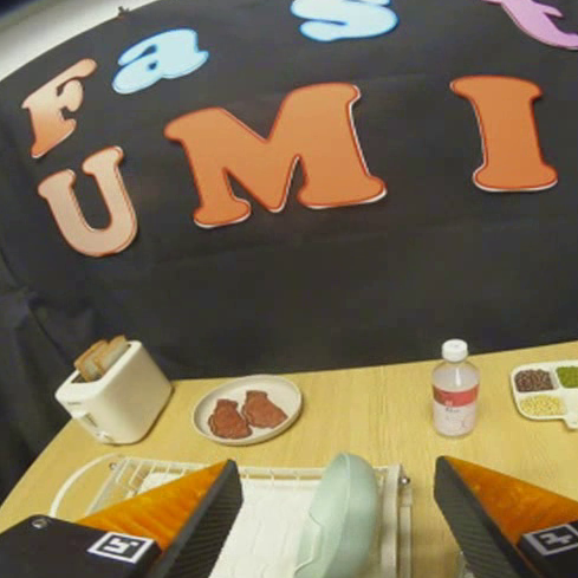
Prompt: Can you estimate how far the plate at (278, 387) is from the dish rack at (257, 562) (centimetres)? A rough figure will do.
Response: ~34 cm

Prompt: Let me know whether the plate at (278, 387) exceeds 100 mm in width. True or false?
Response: true

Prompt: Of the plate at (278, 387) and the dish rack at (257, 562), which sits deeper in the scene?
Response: the plate

